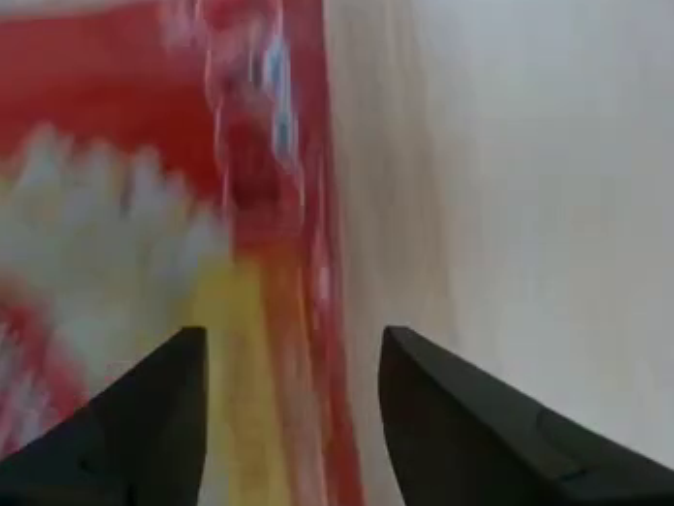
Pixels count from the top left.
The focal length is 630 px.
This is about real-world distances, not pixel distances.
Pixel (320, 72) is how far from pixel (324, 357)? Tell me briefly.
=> Straight-line distance, pixel (324, 357) to pixel (320, 72): 59 mm.
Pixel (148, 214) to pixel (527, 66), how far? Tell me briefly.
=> The distance separating pixel (148, 214) and pixel (527, 66) is roughly 80 mm.
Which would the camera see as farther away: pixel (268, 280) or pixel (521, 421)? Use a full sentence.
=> Of pixel (268, 280) and pixel (521, 421), the more remote from the camera is pixel (268, 280).
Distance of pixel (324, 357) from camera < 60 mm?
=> no
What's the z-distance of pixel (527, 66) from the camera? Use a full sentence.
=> The estimated depth of pixel (527, 66) from the camera is 130 mm.
